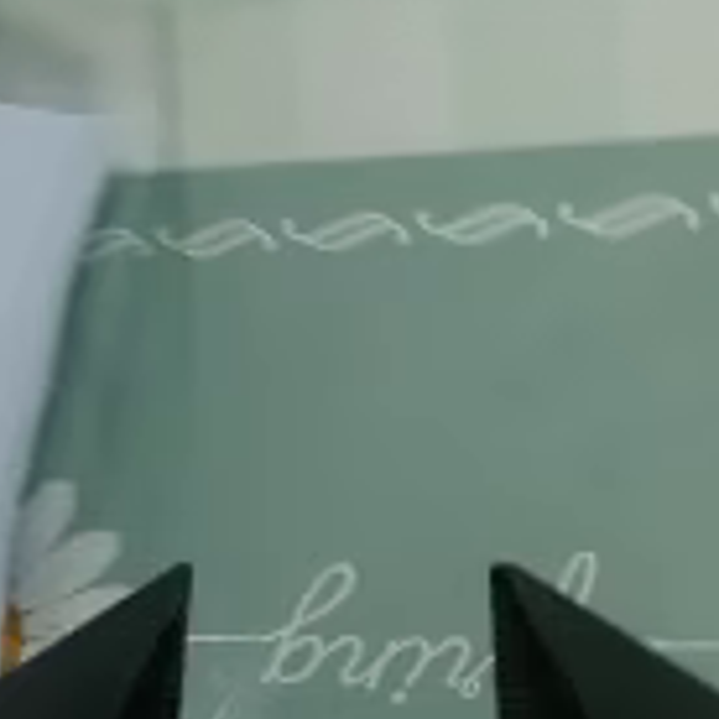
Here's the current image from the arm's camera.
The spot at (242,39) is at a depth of 32 cm.
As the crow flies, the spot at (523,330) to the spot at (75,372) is 13 cm.
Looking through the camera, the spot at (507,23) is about 30 cm away.
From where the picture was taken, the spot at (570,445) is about 33 cm away.
